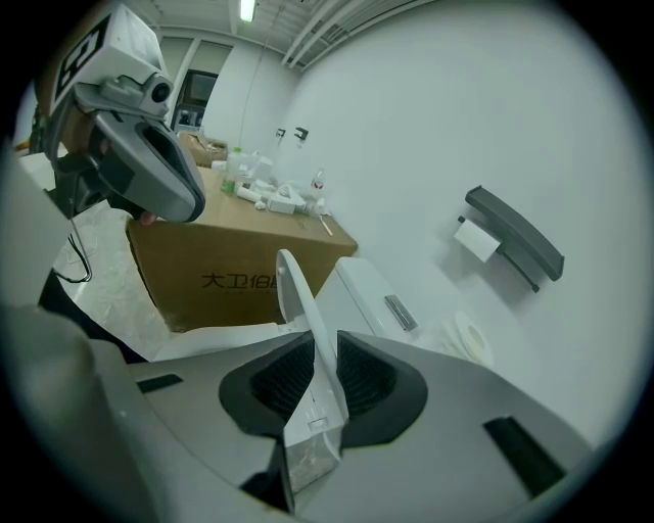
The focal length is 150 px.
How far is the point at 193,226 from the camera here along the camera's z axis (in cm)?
32.7

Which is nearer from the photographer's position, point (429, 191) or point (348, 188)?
point (429, 191)

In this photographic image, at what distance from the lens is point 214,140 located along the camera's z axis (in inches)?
79.54

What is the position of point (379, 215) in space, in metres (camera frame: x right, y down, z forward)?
(0.213, -0.179, 0.603)

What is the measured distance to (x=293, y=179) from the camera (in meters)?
1.385

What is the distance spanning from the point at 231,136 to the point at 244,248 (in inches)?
133.88

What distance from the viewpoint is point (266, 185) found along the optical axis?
0.643m

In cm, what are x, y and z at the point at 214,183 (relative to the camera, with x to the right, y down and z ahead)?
(-51.7, -34.2, 56.7)

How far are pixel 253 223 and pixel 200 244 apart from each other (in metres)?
0.175

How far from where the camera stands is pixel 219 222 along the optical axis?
379 millimetres

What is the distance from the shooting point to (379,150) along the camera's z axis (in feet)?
1.979

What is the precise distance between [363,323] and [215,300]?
1.891 ft

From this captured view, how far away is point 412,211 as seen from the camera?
490 millimetres

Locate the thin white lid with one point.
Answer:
(306,307)

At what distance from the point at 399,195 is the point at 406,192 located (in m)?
0.031

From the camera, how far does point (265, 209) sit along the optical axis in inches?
23.17

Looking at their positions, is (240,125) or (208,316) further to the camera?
(240,125)

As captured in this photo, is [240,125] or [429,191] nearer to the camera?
[429,191]
